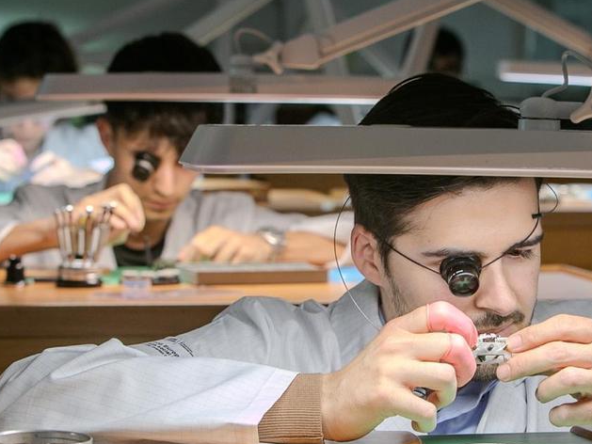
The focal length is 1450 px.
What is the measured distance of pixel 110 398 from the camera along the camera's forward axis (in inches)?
68.4

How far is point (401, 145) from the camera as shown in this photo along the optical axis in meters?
1.34

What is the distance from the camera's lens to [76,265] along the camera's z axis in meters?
3.14

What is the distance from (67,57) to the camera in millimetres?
5216

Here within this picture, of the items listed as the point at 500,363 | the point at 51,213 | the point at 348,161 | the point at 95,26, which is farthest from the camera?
the point at 95,26

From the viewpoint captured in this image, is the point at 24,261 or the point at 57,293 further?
the point at 24,261

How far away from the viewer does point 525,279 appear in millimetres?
1859

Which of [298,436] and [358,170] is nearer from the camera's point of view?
[358,170]

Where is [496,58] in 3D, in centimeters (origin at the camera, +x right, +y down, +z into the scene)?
(125, -102, 902)

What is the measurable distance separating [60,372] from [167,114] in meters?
1.66

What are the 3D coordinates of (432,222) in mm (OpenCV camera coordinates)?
(178, 1, 1887)

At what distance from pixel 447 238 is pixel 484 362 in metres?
0.24

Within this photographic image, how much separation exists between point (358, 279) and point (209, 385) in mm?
1542

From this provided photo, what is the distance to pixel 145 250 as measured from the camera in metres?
3.66

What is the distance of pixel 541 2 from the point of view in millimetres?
9093

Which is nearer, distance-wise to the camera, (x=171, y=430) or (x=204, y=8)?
(x=171, y=430)

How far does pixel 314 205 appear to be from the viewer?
509 cm

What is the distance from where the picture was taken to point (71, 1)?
8286mm

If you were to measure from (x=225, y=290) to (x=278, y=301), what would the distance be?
1000 mm

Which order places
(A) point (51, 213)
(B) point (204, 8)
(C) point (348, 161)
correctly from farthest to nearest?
1. (B) point (204, 8)
2. (A) point (51, 213)
3. (C) point (348, 161)

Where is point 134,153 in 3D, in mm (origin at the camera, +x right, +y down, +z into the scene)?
(-379, -160, 3427)

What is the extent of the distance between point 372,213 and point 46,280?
142 cm

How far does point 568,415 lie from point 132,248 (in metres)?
2.11
